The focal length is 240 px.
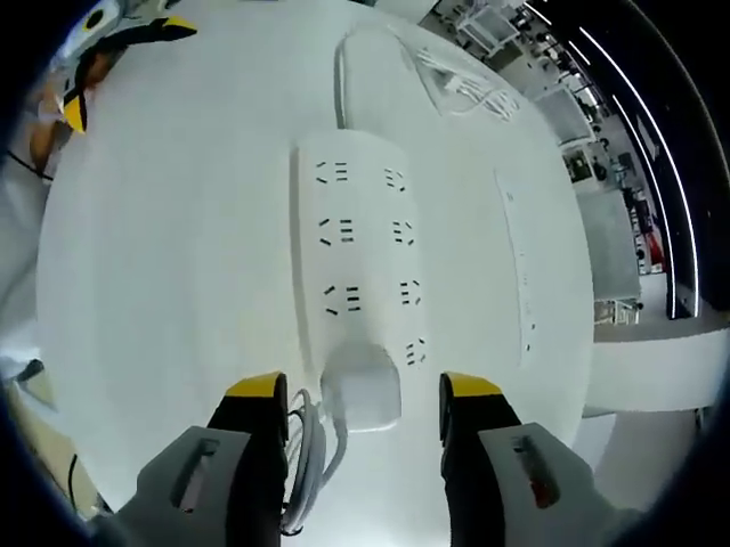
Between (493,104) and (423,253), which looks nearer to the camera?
(423,253)

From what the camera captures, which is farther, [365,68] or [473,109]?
[473,109]

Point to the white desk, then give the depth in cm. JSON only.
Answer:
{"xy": [171, 262], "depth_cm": 13.5}

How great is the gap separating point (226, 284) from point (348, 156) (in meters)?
0.13

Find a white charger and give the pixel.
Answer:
[363,393]

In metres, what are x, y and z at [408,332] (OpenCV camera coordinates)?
(0.032, 0.043, 0.168)

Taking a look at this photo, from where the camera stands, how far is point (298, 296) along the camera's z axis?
17.1 centimetres

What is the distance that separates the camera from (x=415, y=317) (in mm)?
174

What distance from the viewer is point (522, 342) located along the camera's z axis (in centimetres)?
28.9

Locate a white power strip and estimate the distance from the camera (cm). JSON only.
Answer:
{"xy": [359, 256], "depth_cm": 16.1}

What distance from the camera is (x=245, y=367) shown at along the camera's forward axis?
15.0 cm

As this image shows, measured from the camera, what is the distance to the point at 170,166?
0.14m

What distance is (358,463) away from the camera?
6.78 inches

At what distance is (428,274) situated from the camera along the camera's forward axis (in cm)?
22.4

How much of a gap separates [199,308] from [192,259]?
3.6 cm

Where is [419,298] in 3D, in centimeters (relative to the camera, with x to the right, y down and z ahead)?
(4.2, 1.9, 17.9)

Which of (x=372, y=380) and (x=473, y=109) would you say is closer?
(x=372, y=380)

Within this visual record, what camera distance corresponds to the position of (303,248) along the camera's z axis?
165 millimetres

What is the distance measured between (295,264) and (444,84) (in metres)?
0.37

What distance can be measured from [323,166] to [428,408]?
0.24 meters
